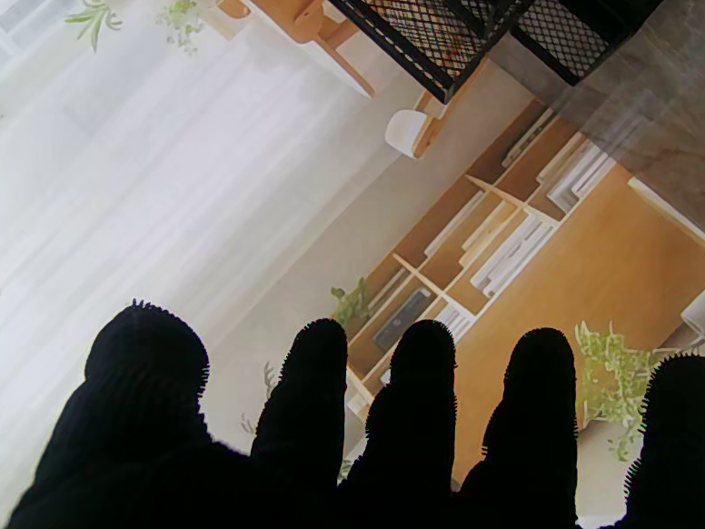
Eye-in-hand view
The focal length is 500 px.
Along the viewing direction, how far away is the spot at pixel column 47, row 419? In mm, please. 547
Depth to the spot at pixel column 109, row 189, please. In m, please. 0.557
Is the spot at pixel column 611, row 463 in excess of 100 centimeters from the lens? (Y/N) N
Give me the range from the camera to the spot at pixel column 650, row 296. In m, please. 0.474
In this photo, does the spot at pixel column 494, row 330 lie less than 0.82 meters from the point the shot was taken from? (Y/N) Y
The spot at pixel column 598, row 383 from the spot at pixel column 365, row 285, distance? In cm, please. 25.4
